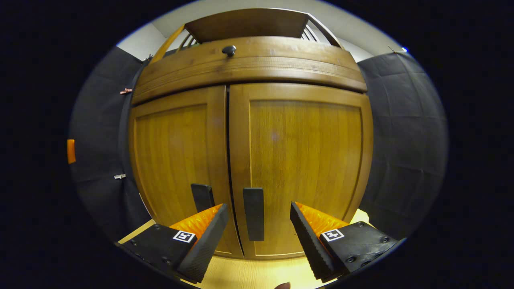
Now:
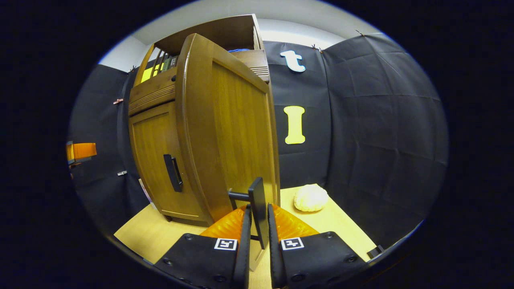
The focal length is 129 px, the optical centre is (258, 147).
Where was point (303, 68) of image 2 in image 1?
hidden
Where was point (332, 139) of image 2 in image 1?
hidden
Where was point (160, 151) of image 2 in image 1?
[180, 173]
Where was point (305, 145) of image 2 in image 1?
hidden
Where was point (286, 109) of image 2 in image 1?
hidden
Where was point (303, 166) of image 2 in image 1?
hidden
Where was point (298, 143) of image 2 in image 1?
hidden
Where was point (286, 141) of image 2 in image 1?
hidden
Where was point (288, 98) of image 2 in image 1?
hidden
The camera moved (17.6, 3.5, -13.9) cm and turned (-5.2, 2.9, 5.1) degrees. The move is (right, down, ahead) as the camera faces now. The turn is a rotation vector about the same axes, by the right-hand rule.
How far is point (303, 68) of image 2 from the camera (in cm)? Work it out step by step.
Match in image 1: hidden, so can't triangulate
Depth by eye ≈ 84.5 cm
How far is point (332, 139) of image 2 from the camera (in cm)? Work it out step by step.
Match in image 1: hidden, so can't triangulate
Depth by eye ≈ 99.4 cm
